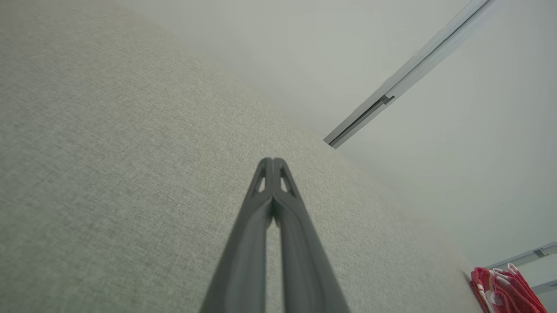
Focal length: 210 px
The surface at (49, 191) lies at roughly 12.7 cm from the camera.
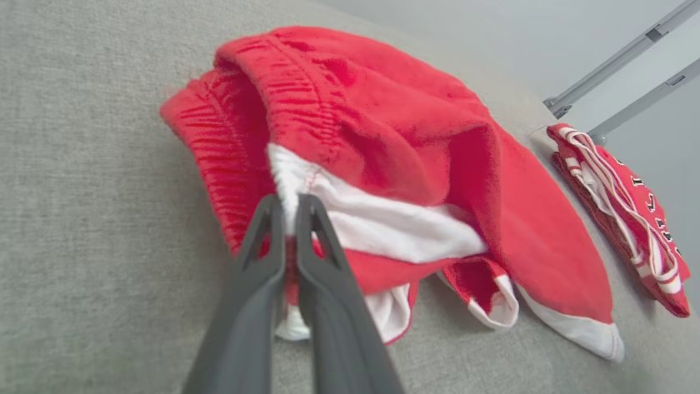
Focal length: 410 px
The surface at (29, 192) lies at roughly 12.3 cm from the camera.
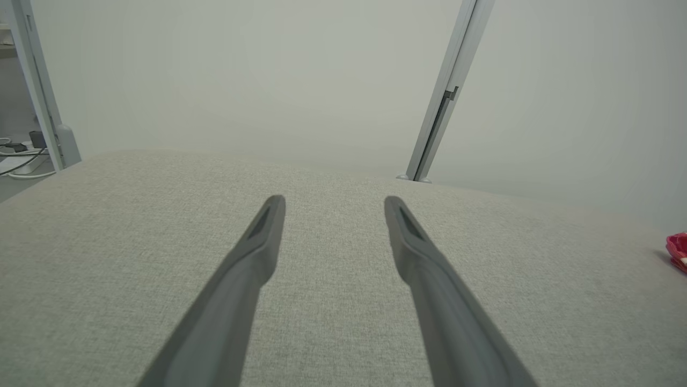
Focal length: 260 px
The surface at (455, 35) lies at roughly 59.3 cm from the camera.
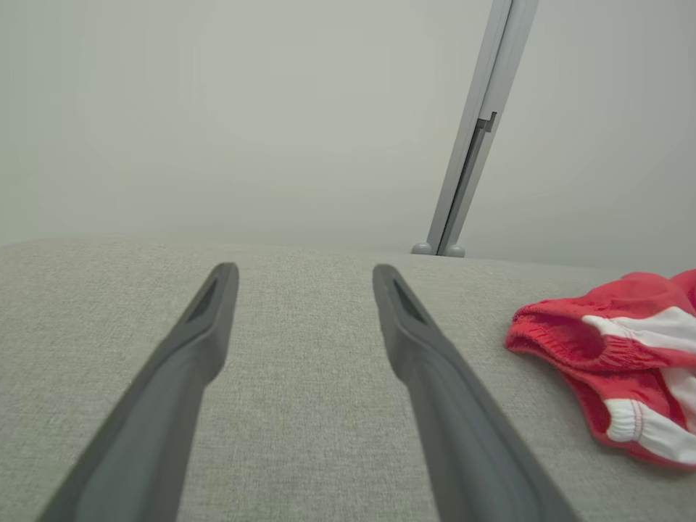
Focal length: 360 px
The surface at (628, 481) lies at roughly 20.7 cm from the camera.
